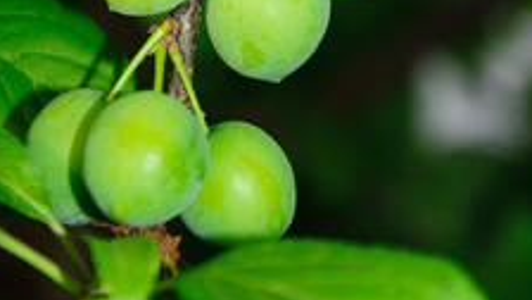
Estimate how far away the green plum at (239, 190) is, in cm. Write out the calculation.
Edges: (239, 122), (239, 242)
True size ≈ 2.4 cm
Size in pixels = 242 - 122 = 120 px
Focal length ≈ 2330 px
Depth = focal length · true size / size in pixels = 2330 · 2.4 / 120 = 46.6 cm
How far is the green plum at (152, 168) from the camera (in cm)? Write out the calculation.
Edges: (144, 91), (144, 228)
True size ≈ 2.6 cm
Size in pixels = 228 - 91 = 137 px
Depth = focal length · true size / size in pixels = 2330 · 2.6 / 137 = 44.2 cm
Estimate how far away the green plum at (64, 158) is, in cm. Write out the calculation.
Edges: (74, 89), (63, 225)
True size ≈ 2.7 cm
Size in pixels = √((74 - 63)² + (225 - 89)²) = 136 px
Depth = focal length · true size / size in pixels = 2330 · 2.7 / 136 = 46.3 cm
